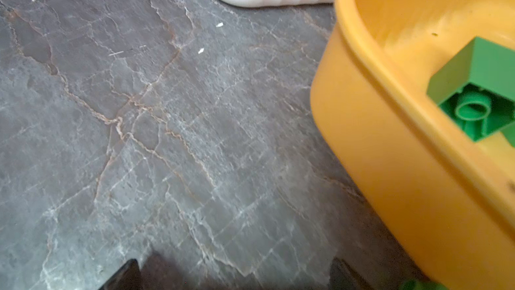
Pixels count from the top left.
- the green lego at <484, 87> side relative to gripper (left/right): right
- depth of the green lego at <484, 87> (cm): 11
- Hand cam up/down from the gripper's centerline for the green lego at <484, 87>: up
